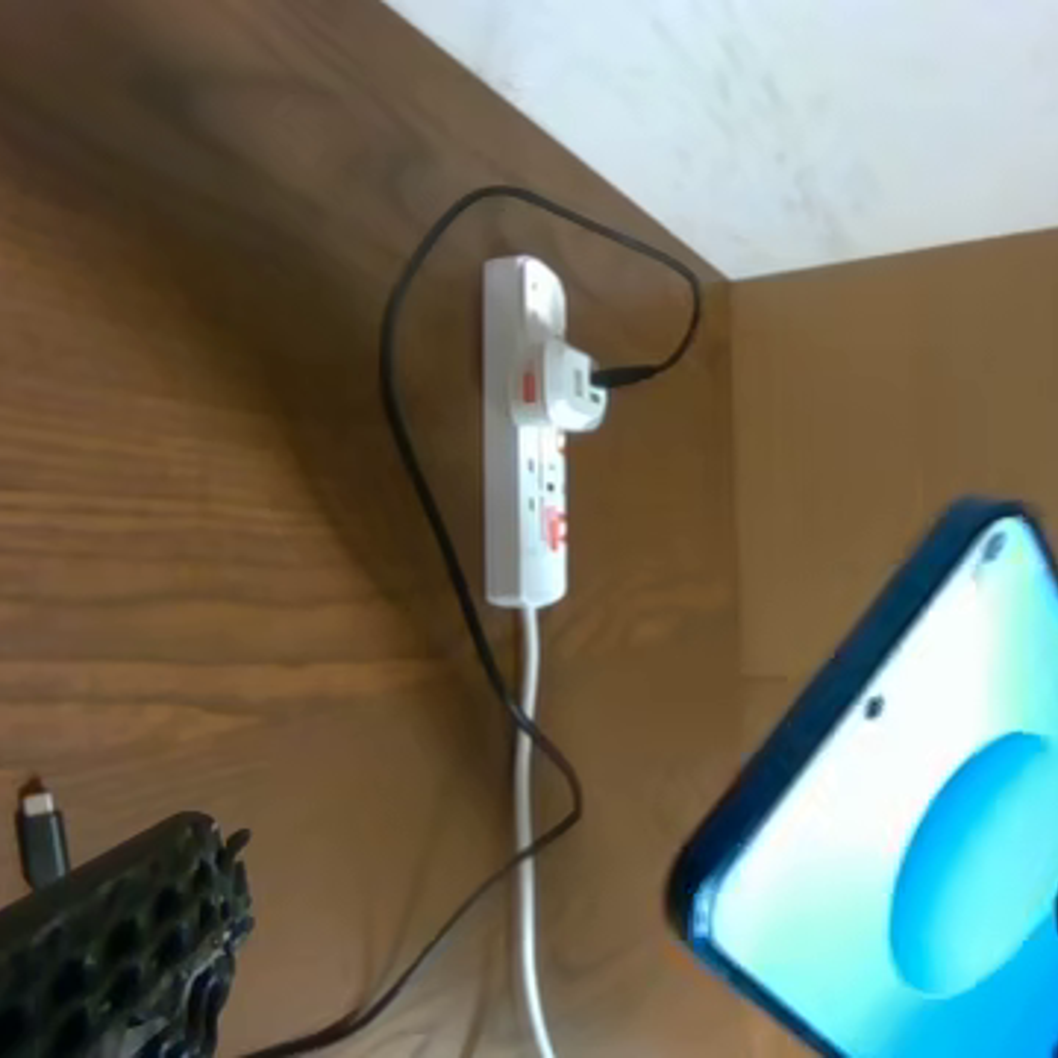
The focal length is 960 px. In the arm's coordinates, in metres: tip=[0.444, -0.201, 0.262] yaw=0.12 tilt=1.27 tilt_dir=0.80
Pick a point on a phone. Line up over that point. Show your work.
Phone: at (927, 780)
Where the gripper would land: left of the image
Error right in the image ~ 0.050 m
Error up in the image ~ 0.007 m
Image right, in the arm's axes = (cos(yaw), sin(yaw)) = (cos(0.12), sin(0.12)) = (0.993, 0.120)
Image up, in the arm's axes = (-sin(yaw), cos(yaw)) = (-0.120, 0.993)
Move = error right * image right + error up * image up = 0.050 * (0.993, 0.120) + 0.007 * (-0.120, 0.993) = (0.049, 0.013) m
Goal = tip + move = (0.444, -0.201) + (0.049, 0.013) = (0.493, -0.188) m
Length of the move = sqrt(0.049**2 + 0.013**2) = 0.051 m
Lined up to begin with (within 0.02 m)? 0.051 >= 0.02, so no
